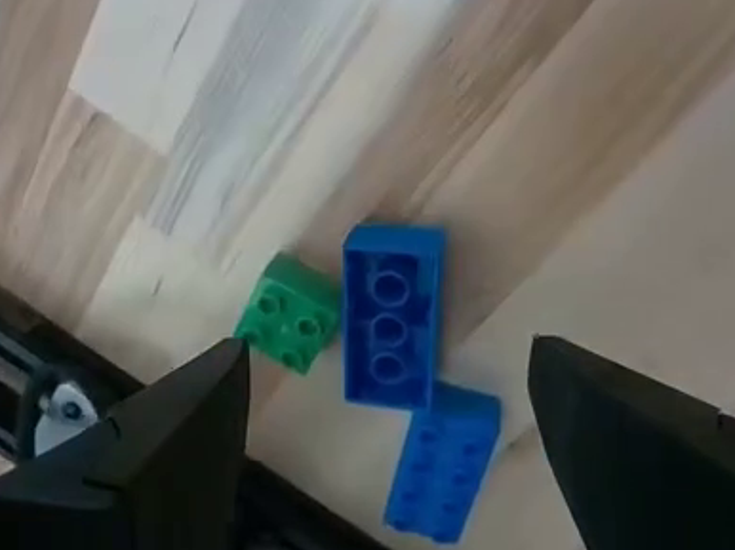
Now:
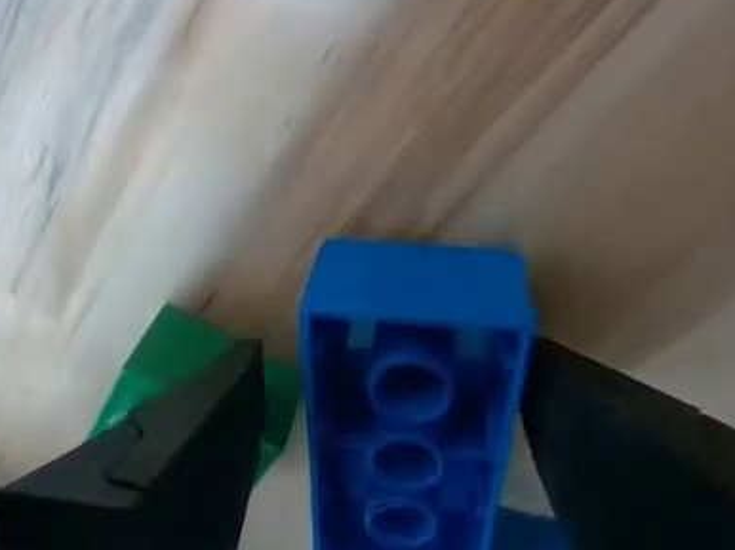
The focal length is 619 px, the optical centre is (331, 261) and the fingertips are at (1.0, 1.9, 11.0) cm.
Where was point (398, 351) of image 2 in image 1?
[386, 269]
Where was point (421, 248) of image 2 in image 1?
[401, 228]
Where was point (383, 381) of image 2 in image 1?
[378, 284]
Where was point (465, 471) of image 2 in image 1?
[419, 338]
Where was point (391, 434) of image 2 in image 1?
[381, 313]
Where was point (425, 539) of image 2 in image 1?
[400, 379]
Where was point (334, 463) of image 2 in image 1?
[355, 335]
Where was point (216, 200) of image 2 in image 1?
[304, 206]
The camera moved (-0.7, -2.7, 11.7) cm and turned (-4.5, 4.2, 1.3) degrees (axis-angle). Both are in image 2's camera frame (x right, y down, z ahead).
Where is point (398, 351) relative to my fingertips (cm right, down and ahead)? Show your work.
Same point in image 1: (386, 269)
Lens distortion: small
With the camera's turn undone = (386, 269) rotated by (4.5, -4.2, -1.3) degrees = (340, 220)
Parallax in y = 220 − 351 = -131 px
Pixels from centre = 220 − 261 = -41 px
Depth = (focal length × move down − pixels from centre × move ahead) ÷ parallax = (619 × (-2.7) − (-41) × 11.7) ÷ (-131) = (-1671.3 − (-479.7)) ÷ (-131) = -1191.6 ÷ (-131) = 9.1 cm
Right of the camera = (x − centre x) × depth ÷ focal length = (398 − 331) × 9.1 ÷ 619 = 1.0 cm
Down from the camera = (y − centre y) × depth ÷ focal length = (351 − 261) × 9.1 ÷ 619 = 1.3 cm
From the fingertips = (right, down, depth) − fingertips = (1.0, 1.3, 9.1) − (1.0, 1.9, 11.0) = (0.0, -0.6, -1.9) cm
Between the fingers? maybe
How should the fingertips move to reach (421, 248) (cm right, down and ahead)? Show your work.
Same point in image 1: (401, 228)
Lens distortion: small
With the camera's turn undone = (401, 228) rotated by (4.5, -4.2, -1.3) degrees = (354, 178)
Parallax in y = 178 − 248 = -70 px
Pixels from centre = 178 − 261 = -83 px
Depth = (focal length × move down − pixels from centre × move ahead) ÷ parallax = (619 × (-2.7) − (-83) × 11.7) ÷ (-70) = (-1671.3 − (-971.1)) ÷ (-70) = -700.2 ÷ (-70) = 10.0 cm
Right of the camera = (x − centre x) × depth ÷ focal length = (421 − 331) × 10.0 ÷ 619 = 1.5 cm
Down from the camera = (y − centre y) × depth ÷ focal length = (248 − 261) × 10.0 ÷ 619 = -0.2 cm
From the fingertips = (right, down, depth) − fingertips = (1.5, -0.2, 10.0) − (1.0, 1.9, 11.0) = (0.5, -2.1, -1.0) cm
Between the fingers? no
